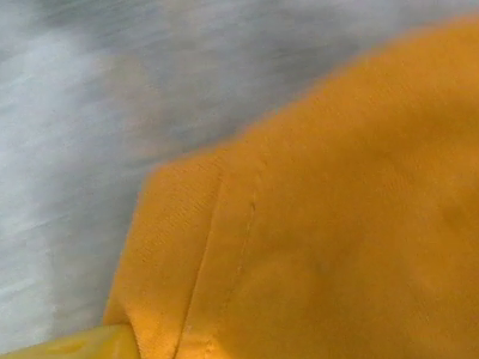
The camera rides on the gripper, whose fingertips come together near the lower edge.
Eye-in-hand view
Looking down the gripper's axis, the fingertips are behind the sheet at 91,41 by 1.7 cm.
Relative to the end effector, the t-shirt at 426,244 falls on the right.
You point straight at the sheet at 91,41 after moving 3.9 cm left and 5.7 cm up.
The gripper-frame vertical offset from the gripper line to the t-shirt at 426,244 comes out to 2.3 cm up.
